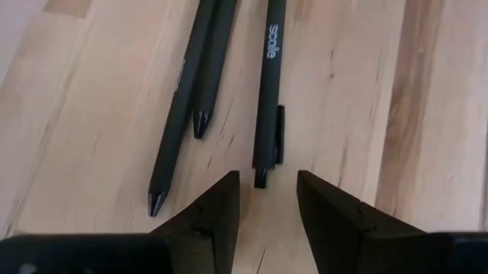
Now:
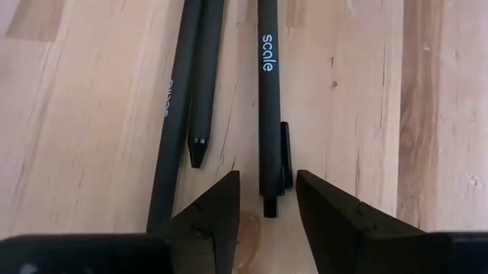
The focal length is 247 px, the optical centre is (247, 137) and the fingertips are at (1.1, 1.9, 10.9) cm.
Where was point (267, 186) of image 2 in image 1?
[259, 161]
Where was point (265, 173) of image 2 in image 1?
[259, 149]
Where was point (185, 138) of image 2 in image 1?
[191, 111]
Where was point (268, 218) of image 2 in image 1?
[257, 188]
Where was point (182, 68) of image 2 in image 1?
[195, 46]
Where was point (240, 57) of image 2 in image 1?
[248, 46]
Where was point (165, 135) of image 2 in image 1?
[173, 107]
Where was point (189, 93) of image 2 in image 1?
[199, 70]
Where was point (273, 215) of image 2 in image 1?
[262, 185]
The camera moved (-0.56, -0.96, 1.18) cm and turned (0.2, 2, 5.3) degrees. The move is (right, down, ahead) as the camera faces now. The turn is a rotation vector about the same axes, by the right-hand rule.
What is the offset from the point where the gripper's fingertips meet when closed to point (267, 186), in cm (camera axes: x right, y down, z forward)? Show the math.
Same point in image 1: (259, 161)
Lens distortion: small
With the camera's turn undone = (259, 161) rotated by (-0.2, -2, -5.3) degrees = (253, 161)
Parallax in y = 161 - 186 = -25 px
Pixels from centre = 161 - 137 = 24 px
Depth = (focal length × move down - pixels from centre × move ahead) / parallax = (247 × (-0.96) - 24 × 1.18) / (-25) = (-237.12 - 28.32) / (-25) = -265.44 / (-25) = 10.6 cm
Right of the camera = (x - centre x) × depth / focal length = (267 - 247) × 10.6 / 247 = 0.9 cm
Down from the camera = (y - centre y) × depth / focal length = (186 - 137) × 10.6 / 247 = 2.1 cm
Offset = (right, down, depth) - fingertips = (0.9, 2.1, 10.6) - (1.1, 1.9, 10.9) = (-0.2, 0.2, -0.3) cm
Would closing now pinch that exact spot? yes
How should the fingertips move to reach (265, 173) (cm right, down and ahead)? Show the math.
Same point in image 1: (259, 149)
Lens distortion: small
With the camera's turn undone = (259, 149) rotated by (-0.2, -2, -5.3) degrees = (251, 149)
Parallax in y = 149 - 173 = -24 px
Pixels from centre = 149 - 137 = 12 px
Depth = (focal length × move down - pixels from centre × move ahead) / parallax = (247 × (-0.96) - 12 × 1.18) / (-24) = (-237.12 - 14.16) / (-24) = -251.28 / (-24) = 10.5 cm
Right of the camera = (x - centre x) × depth / focal length = (265 - 247) × 10.5 / 247 = 0.8 cm
Down from the camera = (y - centre y) × depth / focal length = (173 - 137) × 10.5 / 247 = 1.5 cm
Offset = (right, down, depth) - fingertips = (0.8, 1.5, 10.5) - (1.1, 1.9, 10.9) = (-0.3, -0.4, -0.4) cm
Would closing now pinch that exact spot? yes
